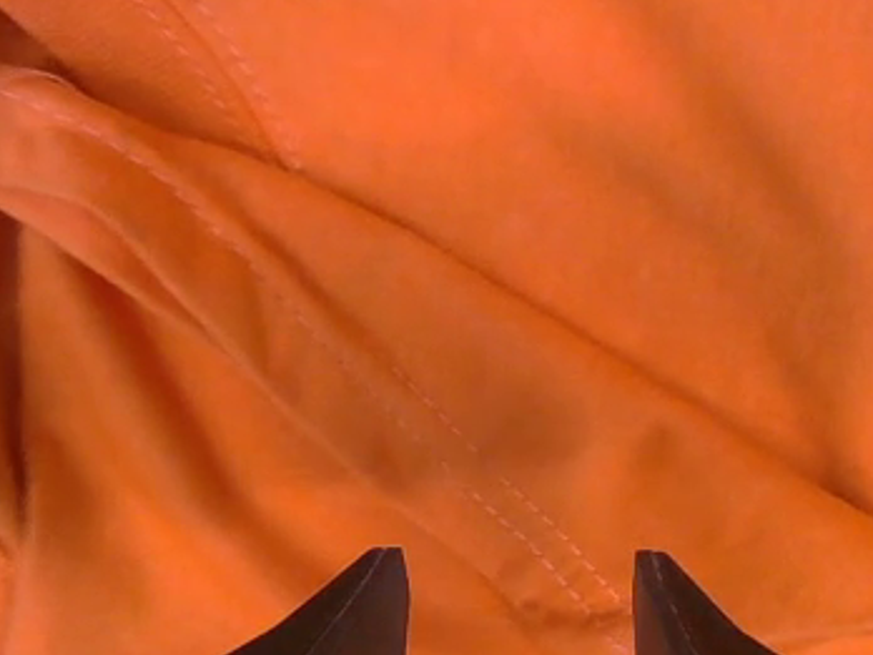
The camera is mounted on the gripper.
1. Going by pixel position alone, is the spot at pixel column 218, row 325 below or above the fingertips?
above
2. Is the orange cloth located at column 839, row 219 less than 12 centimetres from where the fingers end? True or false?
true
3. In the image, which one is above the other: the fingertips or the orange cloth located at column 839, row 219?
the orange cloth located at column 839, row 219
